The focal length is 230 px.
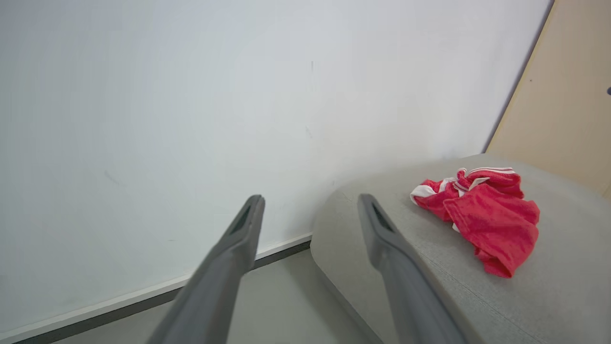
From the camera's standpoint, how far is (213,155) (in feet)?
1.613

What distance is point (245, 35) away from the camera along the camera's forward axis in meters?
0.425

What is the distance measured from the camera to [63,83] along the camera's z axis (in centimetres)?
31.2

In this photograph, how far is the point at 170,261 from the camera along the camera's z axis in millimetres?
548

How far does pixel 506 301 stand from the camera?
341mm

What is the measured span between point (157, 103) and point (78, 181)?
0.184 m

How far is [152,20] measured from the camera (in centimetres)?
34.0

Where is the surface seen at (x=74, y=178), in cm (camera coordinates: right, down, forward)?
(-38.5, -0.6, 36.9)

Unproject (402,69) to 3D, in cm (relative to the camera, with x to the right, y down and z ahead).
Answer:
(29.4, -34.6, 70.3)

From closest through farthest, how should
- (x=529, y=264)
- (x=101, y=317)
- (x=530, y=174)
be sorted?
(x=529, y=264) < (x=101, y=317) < (x=530, y=174)

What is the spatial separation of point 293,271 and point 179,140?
518 mm

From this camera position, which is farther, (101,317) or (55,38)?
(101,317)

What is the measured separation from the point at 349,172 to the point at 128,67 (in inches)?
24.74

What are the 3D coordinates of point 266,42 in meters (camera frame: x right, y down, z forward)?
(-0.077, -0.274, 0.451)

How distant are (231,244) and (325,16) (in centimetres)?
56.5

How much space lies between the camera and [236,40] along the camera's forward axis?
41.9 centimetres

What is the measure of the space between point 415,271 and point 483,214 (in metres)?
0.427

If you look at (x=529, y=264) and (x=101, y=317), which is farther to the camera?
(x=101, y=317)

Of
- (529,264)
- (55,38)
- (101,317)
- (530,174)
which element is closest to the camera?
(55,38)

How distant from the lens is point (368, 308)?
19.75 inches

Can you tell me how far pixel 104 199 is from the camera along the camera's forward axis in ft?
1.340

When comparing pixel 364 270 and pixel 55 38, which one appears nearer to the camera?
pixel 55 38

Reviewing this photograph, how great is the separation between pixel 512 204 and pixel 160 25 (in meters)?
0.657
